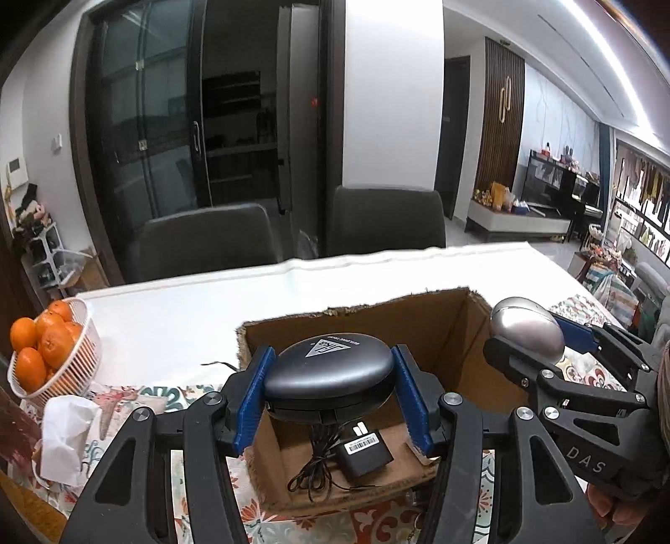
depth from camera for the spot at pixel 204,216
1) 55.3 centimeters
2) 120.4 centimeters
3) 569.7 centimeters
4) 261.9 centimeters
1) 55.3 centimeters
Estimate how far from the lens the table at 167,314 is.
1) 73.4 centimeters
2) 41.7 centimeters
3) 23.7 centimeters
2) 41.7 centimeters
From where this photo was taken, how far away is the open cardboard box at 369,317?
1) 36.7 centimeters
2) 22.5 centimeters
2) 22.5 centimeters
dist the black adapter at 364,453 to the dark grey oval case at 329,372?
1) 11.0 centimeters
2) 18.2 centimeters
2) 18.2 centimeters
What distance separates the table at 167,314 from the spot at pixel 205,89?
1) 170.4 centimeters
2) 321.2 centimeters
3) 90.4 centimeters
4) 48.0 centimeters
2) 321.2 centimeters
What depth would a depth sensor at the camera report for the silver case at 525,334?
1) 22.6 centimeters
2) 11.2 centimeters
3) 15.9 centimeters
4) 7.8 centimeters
2) 11.2 centimeters
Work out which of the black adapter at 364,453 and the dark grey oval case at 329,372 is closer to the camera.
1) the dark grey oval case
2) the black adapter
1) the dark grey oval case
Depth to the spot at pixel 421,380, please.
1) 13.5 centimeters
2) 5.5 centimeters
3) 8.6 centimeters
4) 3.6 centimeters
3) 8.6 centimeters
